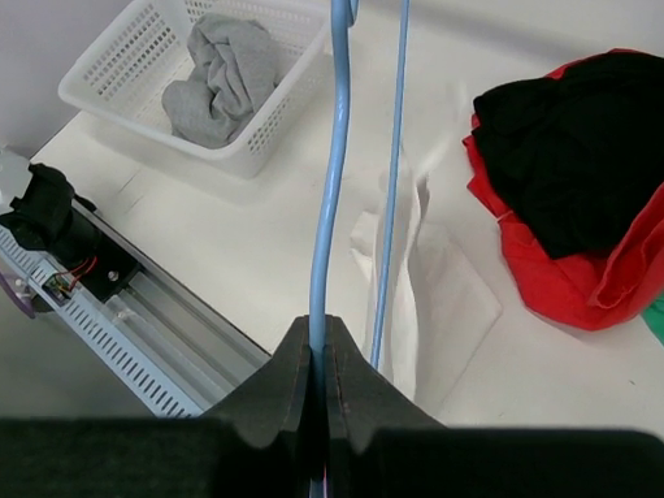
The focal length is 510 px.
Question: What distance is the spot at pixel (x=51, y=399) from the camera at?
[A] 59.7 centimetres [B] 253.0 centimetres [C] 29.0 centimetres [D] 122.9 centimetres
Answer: [A] 59.7 centimetres

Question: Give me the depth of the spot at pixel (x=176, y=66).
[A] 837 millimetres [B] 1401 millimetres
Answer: [A] 837 millimetres

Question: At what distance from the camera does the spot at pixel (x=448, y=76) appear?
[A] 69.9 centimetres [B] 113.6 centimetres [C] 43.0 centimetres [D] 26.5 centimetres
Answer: [A] 69.9 centimetres

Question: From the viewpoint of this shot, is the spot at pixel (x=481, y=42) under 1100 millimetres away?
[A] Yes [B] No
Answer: [A] Yes

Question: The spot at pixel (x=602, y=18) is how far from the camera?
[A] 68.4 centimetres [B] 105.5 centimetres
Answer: [A] 68.4 centimetres

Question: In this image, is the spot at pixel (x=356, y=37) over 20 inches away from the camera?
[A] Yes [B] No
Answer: [A] Yes

